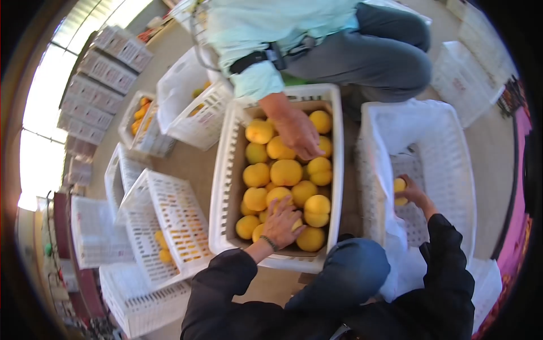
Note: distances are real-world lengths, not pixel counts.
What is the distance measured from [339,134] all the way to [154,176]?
2.552 ft

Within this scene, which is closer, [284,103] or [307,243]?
[284,103]

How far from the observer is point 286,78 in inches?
20.33

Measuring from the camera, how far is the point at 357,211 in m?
0.607

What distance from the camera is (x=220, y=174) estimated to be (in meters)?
0.499

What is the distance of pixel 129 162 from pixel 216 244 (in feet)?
2.912

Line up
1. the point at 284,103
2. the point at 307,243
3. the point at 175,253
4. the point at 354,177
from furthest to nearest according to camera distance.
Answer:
the point at 354,177 → the point at 175,253 → the point at 307,243 → the point at 284,103

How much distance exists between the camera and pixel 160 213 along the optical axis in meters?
0.568

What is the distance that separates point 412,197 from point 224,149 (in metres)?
0.575

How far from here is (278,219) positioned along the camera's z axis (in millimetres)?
428

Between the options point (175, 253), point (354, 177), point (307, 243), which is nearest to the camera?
point (307, 243)

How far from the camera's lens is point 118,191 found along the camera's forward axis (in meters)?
0.887

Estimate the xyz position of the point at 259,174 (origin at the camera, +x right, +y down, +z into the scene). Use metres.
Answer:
(-0.040, -0.002, 0.545)

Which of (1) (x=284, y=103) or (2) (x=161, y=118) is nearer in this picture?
(1) (x=284, y=103)

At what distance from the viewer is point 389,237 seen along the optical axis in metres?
0.304

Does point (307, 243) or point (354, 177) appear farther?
point (354, 177)

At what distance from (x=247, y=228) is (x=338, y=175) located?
0.323 meters

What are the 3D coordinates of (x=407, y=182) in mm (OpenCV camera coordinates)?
(419, 23, 418)

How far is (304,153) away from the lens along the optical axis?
37.9 centimetres

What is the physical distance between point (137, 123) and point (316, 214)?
4.382 ft

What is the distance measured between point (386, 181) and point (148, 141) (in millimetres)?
1162

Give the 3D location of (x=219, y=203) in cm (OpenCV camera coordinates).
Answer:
(-15.7, 8.5, 49.3)

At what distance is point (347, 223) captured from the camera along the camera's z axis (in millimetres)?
605
